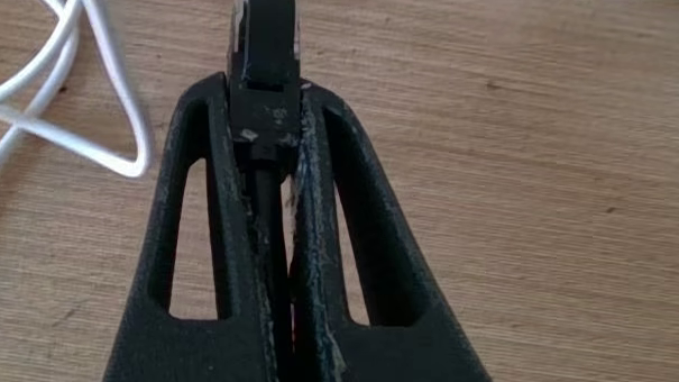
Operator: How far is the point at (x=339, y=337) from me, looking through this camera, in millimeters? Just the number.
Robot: 82
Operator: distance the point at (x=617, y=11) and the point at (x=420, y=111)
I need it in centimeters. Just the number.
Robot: 5.9
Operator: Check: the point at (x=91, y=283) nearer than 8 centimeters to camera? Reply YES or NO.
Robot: NO
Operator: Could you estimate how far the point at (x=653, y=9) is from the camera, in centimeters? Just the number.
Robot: 19.2
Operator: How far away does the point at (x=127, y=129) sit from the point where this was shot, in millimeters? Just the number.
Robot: 150
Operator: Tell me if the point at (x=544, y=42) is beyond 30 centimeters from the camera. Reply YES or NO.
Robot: NO
